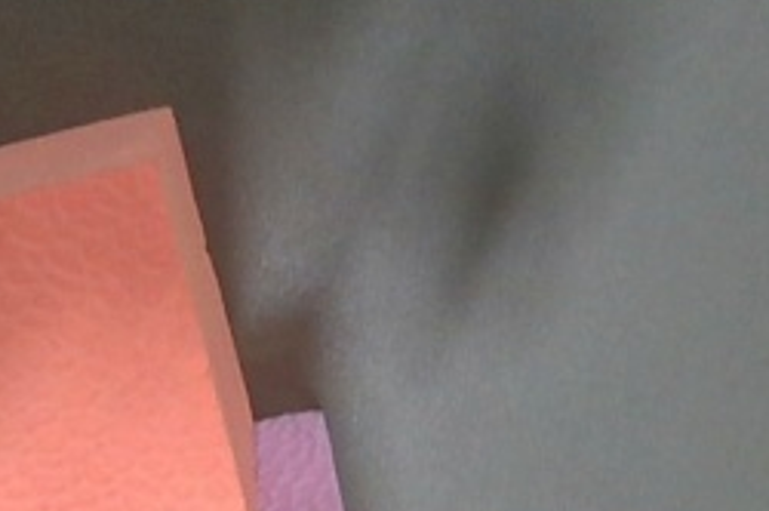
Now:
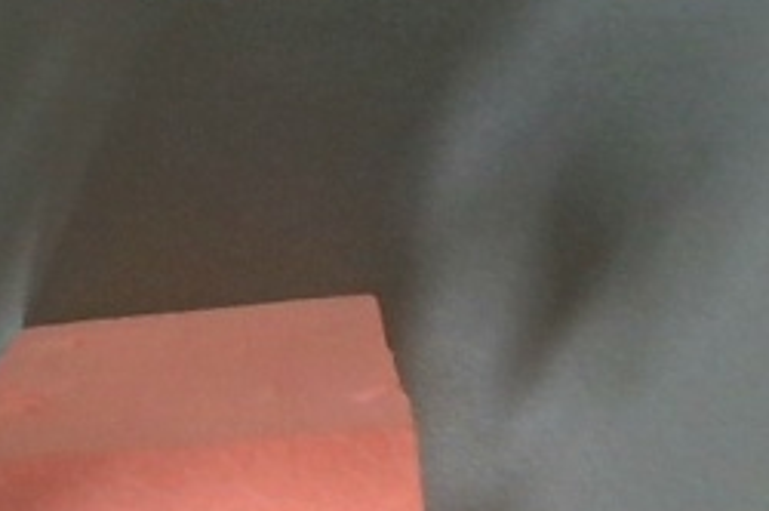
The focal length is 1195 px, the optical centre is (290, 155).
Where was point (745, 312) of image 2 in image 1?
[516, 77]
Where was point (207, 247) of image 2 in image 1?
[11, 83]
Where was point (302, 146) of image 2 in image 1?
out of view
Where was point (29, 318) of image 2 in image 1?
out of view
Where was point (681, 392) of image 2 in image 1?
[469, 160]
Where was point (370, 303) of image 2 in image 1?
[166, 112]
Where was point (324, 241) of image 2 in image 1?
[118, 62]
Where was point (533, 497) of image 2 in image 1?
[349, 277]
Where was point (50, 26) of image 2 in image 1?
out of view
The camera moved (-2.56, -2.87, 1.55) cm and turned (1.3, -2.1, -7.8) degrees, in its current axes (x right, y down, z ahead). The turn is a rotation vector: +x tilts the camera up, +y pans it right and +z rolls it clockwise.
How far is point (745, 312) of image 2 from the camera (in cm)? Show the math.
In image 1: (516, 77)
Lens distortion: small
Corrected for the turn = (516, 77) rotated by (-1.3, 2.1, 7.8) degrees = (568, 138)
Parallax in x = 568 − 745 = -177 px
Pixels from centre = 568 − 290 = 278 px
Depth = (focal length × move right − pixels from centre × move ahead) ÷ parallax = (1195 × (-2.56) − 278 × 1.55) ÷ (-177) = (-3059.2 − 430.9) ÷ (-177) = -3490.1 ÷ (-177) = 19.7 cm
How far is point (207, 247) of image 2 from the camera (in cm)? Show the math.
In image 1: (11, 83)
Lens distortion: small
Corrected for the turn = (11, 83) rotated by (-1.3, 2.1, 7.8) degrees = (67, 77)
Parallax in y = 77 − 247 = -170 px
Pixels from centre = 77 − 155 = -78 px
Depth = (focal length × move down − pixels from centre × move ahead) ÷ parallax = (1195 × (-2.87) − (-78) × 1.55) ÷ (-170) = (-3429.65 − (-120.9)) ÷ (-170) = -3308.75 ÷ (-170) = 19.5 cm
